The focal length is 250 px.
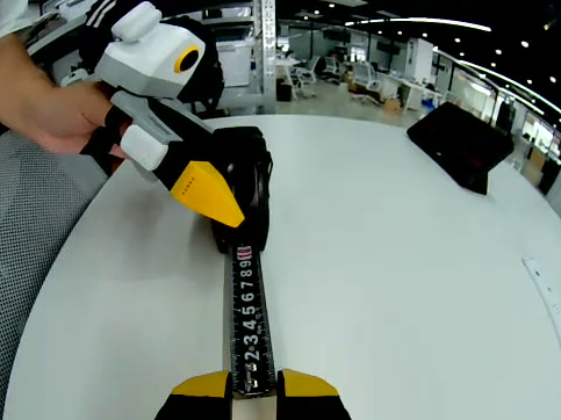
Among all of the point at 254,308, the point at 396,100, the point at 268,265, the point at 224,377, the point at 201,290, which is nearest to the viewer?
the point at 224,377

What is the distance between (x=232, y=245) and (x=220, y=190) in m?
0.049

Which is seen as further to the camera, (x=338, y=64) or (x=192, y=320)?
(x=338, y=64)

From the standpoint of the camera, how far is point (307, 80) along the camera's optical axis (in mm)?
4337

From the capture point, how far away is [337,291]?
6.85 inches

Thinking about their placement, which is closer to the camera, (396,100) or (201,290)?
(201,290)

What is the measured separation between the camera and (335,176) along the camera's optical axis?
1.035 ft

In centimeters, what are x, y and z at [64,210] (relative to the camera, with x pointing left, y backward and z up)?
(27.5, -22.6, 1.2)

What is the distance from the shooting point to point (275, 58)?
85.2 cm

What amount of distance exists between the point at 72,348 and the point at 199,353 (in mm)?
103

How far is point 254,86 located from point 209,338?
1.226m

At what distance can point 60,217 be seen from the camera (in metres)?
0.219

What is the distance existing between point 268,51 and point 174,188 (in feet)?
3.039

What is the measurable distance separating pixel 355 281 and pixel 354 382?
82mm

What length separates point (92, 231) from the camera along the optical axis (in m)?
0.213

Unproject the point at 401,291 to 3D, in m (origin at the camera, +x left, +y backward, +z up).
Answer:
(-0.099, -0.173, -0.062)

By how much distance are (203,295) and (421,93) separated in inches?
183.01

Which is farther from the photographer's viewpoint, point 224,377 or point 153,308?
point 153,308

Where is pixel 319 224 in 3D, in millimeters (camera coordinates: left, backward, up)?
(-39, -237, -14)

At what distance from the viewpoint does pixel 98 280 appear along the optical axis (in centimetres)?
16.0

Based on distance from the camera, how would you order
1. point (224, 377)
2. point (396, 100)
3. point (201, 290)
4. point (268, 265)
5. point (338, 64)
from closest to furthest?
1. point (224, 377)
2. point (201, 290)
3. point (268, 265)
4. point (396, 100)
5. point (338, 64)

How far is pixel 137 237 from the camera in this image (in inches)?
8.18

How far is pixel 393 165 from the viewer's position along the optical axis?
1.190ft
